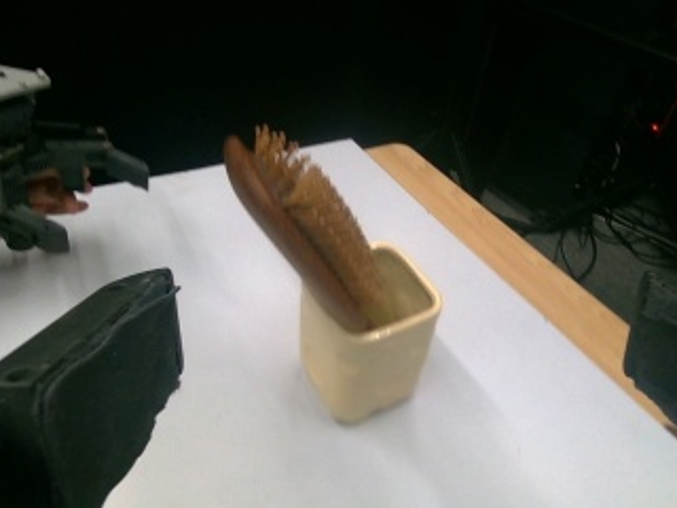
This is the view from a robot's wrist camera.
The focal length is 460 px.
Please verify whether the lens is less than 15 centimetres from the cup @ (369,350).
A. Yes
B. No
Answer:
B
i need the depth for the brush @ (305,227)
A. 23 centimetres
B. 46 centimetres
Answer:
A
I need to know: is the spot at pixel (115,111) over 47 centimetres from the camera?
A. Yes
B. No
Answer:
A
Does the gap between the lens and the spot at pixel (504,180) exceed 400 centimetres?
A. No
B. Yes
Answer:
A
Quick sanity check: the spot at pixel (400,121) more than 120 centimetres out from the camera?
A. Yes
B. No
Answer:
A
